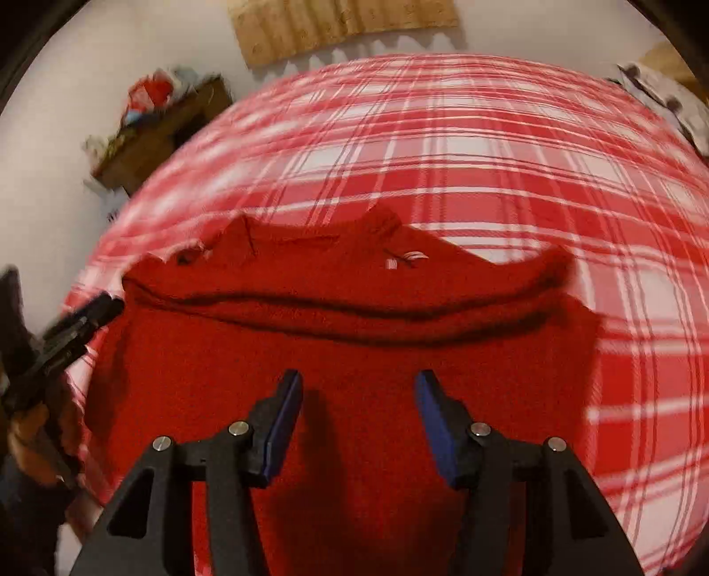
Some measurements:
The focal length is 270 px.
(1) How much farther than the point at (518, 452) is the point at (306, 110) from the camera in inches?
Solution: 14.3 inches
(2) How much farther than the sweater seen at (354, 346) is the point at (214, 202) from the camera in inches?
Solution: 6.4 inches
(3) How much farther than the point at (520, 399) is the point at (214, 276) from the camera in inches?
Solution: 3.5 inches
